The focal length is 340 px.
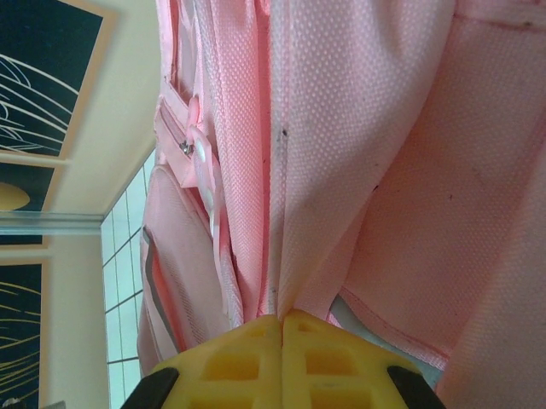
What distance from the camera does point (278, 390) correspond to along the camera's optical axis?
57 millimetres

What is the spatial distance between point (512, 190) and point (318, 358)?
68mm

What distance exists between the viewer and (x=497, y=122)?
0.09m

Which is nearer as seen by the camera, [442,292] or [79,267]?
[442,292]

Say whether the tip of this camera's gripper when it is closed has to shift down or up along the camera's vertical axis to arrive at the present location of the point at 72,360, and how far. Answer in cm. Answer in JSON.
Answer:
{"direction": "down", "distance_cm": 28.9}

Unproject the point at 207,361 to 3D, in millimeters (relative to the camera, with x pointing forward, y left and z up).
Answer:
(67, 13, -31)

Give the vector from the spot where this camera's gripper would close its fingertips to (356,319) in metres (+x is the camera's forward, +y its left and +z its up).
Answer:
(0.034, -0.029, -0.008)

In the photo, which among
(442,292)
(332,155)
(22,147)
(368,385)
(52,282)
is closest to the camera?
(368,385)

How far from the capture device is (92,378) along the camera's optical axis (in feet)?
2.34

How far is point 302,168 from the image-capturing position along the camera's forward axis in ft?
0.27

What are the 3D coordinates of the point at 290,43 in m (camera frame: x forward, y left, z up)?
(0.073, -0.004, 0.036)

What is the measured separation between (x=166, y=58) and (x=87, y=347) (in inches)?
27.82

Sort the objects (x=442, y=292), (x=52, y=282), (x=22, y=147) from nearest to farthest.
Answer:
(x=442, y=292)
(x=22, y=147)
(x=52, y=282)

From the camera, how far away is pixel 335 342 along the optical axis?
0.07m

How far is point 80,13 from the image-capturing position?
0.34 meters

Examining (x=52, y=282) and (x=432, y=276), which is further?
(x=52, y=282)

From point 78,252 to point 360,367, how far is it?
871 mm

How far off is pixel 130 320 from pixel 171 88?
46.8 cm

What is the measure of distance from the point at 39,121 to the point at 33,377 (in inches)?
20.34

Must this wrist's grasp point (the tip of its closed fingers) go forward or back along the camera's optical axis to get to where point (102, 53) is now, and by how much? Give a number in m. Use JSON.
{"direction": "forward", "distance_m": 0.295}

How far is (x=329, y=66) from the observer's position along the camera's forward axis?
0.07 meters

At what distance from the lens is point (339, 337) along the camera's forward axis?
0.243 feet

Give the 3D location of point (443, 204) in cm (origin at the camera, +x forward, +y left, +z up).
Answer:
(10.2, -5.2, 0.1)

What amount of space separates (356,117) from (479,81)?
0.04 m

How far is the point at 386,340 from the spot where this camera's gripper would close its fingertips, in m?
0.05

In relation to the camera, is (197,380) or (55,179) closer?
(197,380)

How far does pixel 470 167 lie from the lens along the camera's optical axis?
3.74 inches
